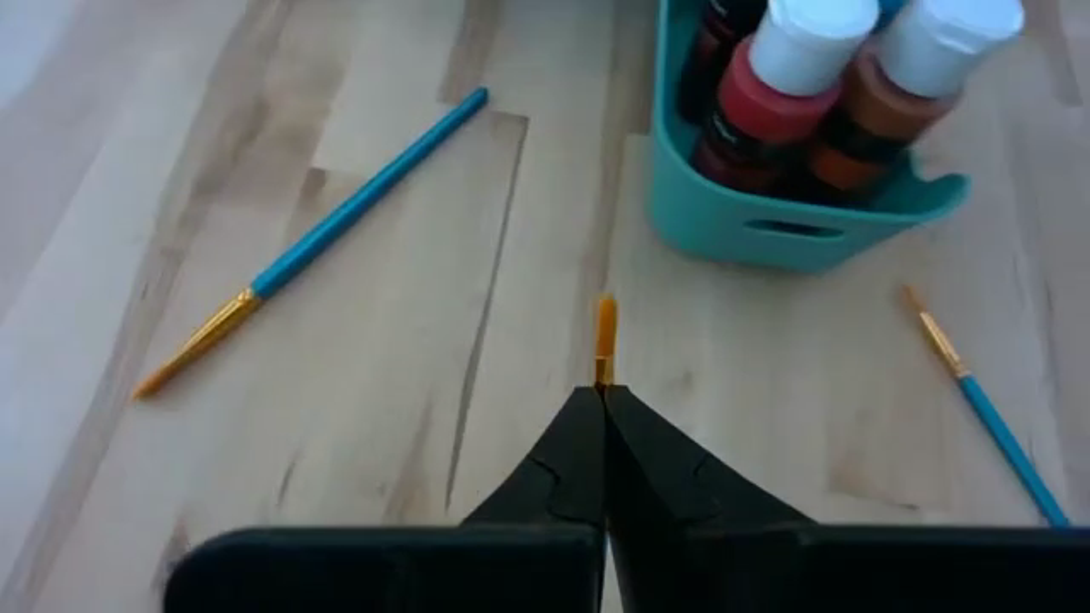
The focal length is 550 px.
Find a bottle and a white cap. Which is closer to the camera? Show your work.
Bottle: at (777, 94), depth ≈ 15.9 cm
White cap: at (811, 33), depth ≈ 13.9 cm
Compare the depths: 13.9 < 15.9
Closer: white cap
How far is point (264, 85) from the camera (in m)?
0.247
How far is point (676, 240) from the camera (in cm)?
21.7
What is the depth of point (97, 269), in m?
0.210
